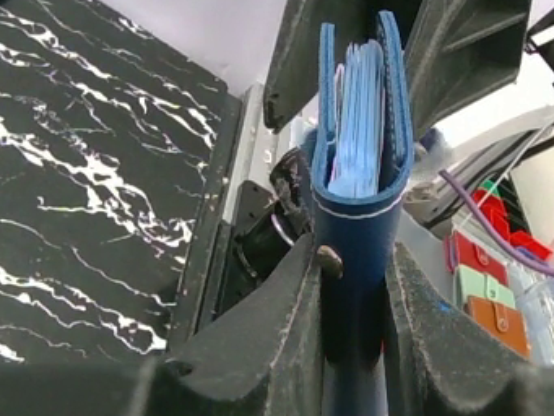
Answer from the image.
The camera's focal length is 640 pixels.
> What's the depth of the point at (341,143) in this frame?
117mm
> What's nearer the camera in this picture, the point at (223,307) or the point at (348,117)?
The point at (348,117)
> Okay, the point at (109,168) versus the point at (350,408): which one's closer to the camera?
The point at (350,408)
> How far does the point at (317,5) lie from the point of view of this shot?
205mm
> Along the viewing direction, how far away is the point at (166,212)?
574mm
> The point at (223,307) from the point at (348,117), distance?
428mm
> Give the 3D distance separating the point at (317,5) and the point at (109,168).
392mm
